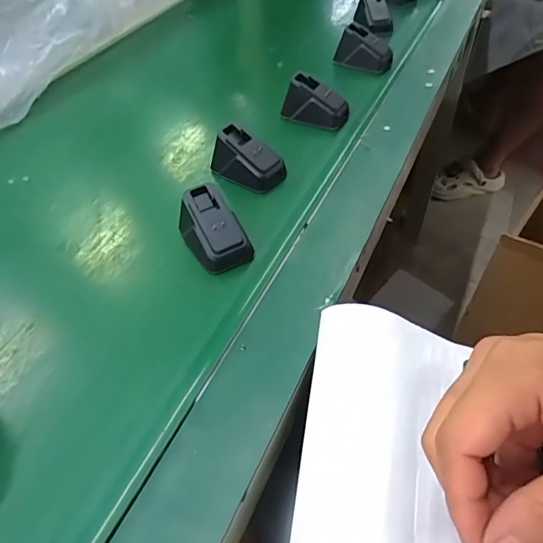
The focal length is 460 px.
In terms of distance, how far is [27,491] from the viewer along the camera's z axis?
28.3 cm

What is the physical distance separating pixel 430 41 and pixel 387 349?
0.51 meters

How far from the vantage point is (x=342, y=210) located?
40.1cm

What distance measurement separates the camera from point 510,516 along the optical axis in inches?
6.75

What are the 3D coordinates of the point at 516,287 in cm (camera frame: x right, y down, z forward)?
(33.0, 2.1, 61.8)

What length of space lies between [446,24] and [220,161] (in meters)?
0.44

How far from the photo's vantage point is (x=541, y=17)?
78.6cm

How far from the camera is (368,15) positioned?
646mm

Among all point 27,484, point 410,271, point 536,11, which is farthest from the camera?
point 410,271

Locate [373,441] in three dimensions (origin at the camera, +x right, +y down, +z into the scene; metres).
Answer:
(0.057, 0.094, 0.255)

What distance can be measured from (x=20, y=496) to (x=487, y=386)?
272 millimetres

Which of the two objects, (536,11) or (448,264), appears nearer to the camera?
(536,11)

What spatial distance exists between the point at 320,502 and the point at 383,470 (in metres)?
0.04

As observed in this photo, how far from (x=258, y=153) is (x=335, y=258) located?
132 mm

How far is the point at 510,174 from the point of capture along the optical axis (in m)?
1.49

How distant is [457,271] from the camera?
128.2 centimetres

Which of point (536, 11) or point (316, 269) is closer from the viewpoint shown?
point (316, 269)

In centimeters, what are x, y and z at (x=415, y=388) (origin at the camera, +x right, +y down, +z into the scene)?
(8.6, 7.0, 27.5)

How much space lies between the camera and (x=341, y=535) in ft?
0.75

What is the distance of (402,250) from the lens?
1.28 meters

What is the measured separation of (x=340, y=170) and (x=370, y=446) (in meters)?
0.26

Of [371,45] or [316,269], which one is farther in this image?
[371,45]

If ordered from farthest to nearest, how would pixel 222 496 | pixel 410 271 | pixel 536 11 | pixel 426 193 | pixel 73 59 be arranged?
pixel 426 193, pixel 410 271, pixel 536 11, pixel 73 59, pixel 222 496
